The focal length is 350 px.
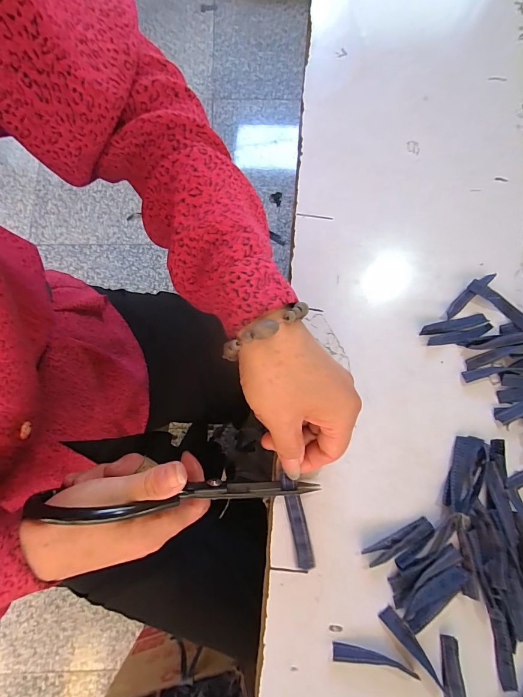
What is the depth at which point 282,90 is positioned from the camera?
4.344 feet

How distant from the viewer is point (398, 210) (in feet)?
1.056

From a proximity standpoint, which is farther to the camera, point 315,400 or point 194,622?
point 194,622

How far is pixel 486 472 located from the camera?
0.268 metres

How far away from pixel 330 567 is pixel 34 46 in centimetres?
35.4

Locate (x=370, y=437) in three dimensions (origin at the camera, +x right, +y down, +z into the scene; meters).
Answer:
(0.088, 0.071, 0.278)

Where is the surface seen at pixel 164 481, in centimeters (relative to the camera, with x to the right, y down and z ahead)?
(-6.0, 8.2, 21.3)

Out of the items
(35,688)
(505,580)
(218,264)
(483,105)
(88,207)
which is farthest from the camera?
(88,207)

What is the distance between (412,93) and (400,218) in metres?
0.146

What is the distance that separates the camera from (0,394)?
0.223 m

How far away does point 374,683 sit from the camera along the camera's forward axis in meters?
0.238

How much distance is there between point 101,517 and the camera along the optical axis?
0.670ft

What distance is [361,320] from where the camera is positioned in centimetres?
29.9

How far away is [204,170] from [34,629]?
1.214 m

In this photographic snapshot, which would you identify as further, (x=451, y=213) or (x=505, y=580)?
(x=451, y=213)

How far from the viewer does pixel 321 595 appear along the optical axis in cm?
25.0

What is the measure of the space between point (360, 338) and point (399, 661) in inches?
9.10

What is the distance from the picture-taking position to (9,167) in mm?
1205

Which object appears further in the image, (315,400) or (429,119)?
(429,119)

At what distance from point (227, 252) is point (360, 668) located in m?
0.292

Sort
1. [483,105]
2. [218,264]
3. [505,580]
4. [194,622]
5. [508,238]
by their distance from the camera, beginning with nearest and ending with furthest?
[218,264]
[505,580]
[508,238]
[483,105]
[194,622]

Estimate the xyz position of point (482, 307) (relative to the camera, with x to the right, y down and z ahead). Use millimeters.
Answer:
(193, -36, 303)

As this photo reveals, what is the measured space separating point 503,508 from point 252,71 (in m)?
1.641
